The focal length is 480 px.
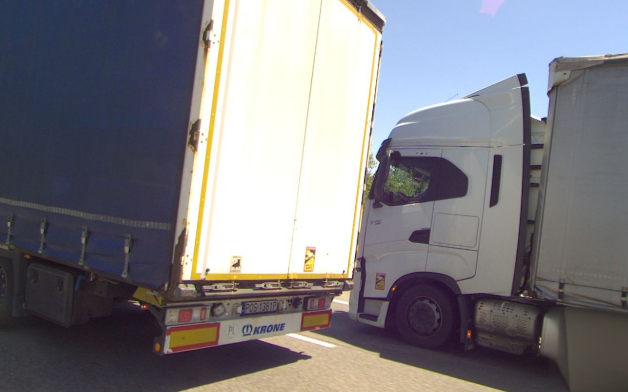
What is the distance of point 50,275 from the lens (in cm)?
482

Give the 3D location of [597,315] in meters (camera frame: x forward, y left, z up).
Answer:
(6.61, -4.13, -1.67)

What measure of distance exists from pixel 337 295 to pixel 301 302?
46cm

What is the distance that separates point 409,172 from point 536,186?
2.51 metres

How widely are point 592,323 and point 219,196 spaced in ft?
16.4

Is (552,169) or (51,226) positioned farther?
(552,169)

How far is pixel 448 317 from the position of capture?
6.69 m

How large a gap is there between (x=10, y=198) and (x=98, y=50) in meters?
1.90

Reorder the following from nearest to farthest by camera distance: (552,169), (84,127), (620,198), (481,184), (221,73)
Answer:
(221,73)
(84,127)
(620,198)
(552,169)
(481,184)

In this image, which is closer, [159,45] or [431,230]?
[159,45]

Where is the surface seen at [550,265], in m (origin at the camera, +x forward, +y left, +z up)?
(5.97, -3.07, -0.86)

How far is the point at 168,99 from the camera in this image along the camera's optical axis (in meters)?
3.95

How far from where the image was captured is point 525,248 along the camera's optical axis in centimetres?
616

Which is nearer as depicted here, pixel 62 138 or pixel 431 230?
pixel 62 138

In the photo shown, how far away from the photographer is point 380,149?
4.18 metres

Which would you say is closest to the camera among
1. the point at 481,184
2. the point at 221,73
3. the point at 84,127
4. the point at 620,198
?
the point at 221,73

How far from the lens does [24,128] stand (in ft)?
17.3

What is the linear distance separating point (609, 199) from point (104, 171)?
18.2ft

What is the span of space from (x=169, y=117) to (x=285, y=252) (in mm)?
1547

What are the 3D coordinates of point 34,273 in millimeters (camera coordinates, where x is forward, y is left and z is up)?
(4995, 2767, -753)

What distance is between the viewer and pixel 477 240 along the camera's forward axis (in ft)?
21.4

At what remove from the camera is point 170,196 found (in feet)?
12.5

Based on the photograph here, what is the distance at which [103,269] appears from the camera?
416 cm
